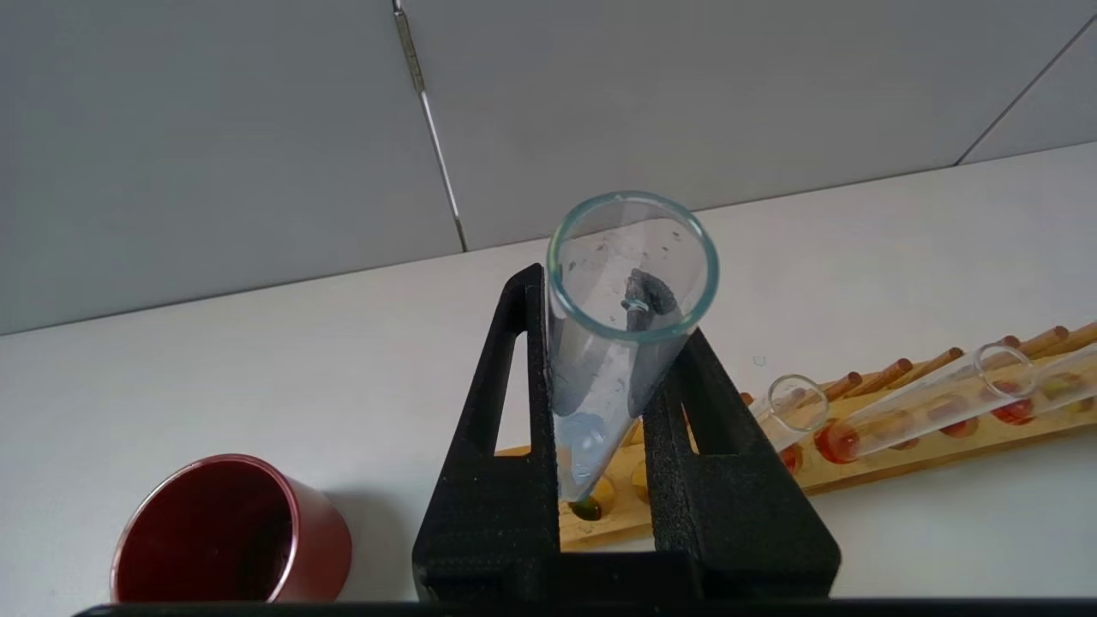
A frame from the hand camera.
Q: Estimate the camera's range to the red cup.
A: 30.2 centimeters.
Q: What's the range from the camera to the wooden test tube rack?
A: 25.0 centimeters.
